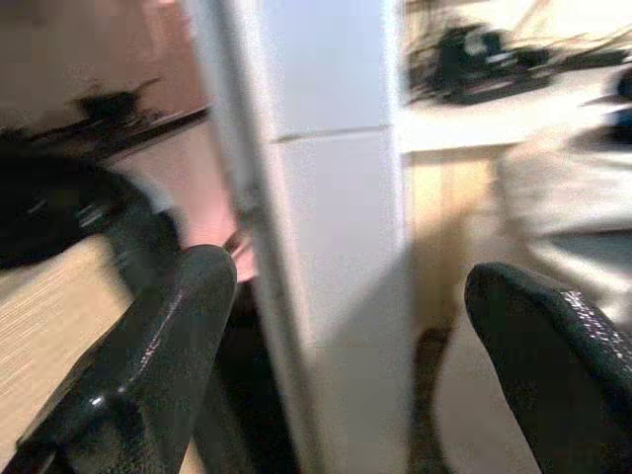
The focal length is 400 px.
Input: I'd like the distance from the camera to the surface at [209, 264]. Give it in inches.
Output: 3.5 inches
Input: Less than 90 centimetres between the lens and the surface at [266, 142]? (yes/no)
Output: yes
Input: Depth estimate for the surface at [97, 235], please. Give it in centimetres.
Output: 26.6 centimetres
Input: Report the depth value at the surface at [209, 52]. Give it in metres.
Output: 0.352 metres
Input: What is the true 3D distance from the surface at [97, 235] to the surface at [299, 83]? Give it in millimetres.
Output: 213 millimetres
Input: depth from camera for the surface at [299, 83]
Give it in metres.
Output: 0.360 metres
